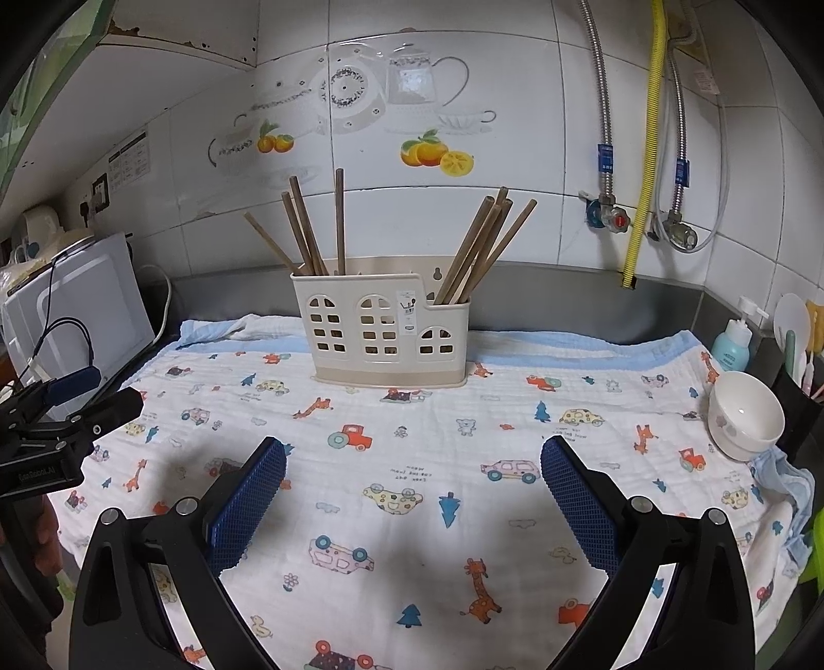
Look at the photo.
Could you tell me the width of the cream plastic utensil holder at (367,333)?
Approximately 185 mm.

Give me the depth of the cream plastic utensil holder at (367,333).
Approximately 344 mm.

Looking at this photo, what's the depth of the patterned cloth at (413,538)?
Approximately 215 mm.

